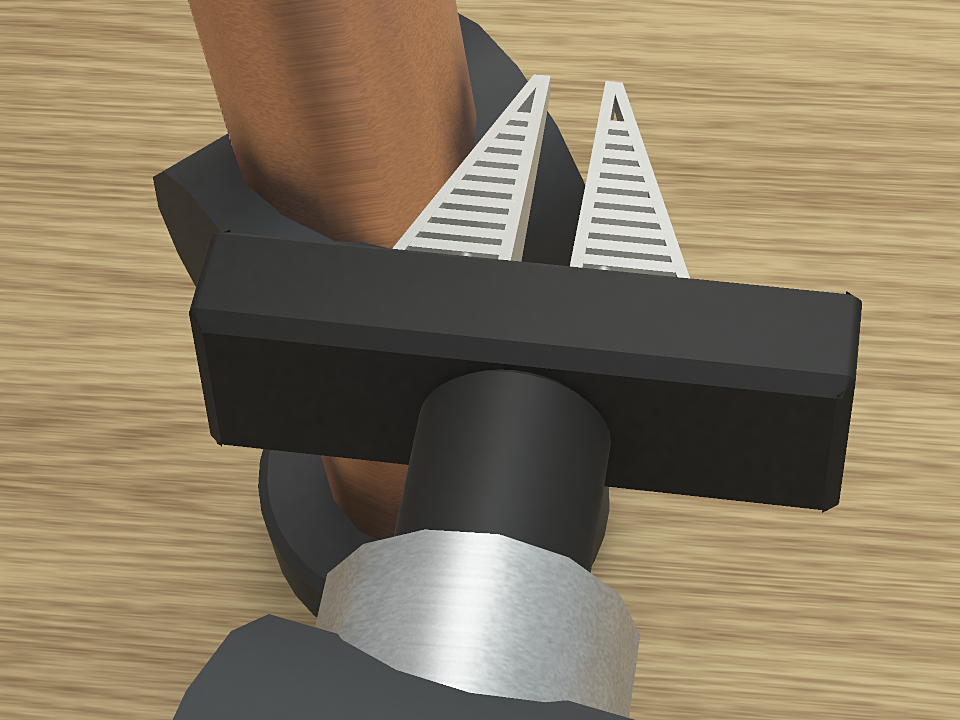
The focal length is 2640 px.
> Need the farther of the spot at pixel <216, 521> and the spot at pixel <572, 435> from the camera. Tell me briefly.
The spot at pixel <216, 521> is further.
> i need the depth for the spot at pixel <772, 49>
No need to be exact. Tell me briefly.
The camera is 1104 millimeters from the spot at pixel <772, 49>.
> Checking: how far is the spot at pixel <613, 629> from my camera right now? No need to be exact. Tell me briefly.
Looks like 582 millimeters.
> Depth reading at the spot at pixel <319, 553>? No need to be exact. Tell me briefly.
950 millimeters, roughly.
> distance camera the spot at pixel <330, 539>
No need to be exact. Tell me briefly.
That's 953 millimeters.
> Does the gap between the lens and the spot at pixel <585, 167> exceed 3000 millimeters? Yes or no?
No
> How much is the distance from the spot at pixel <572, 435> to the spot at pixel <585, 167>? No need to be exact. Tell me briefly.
~473 millimeters
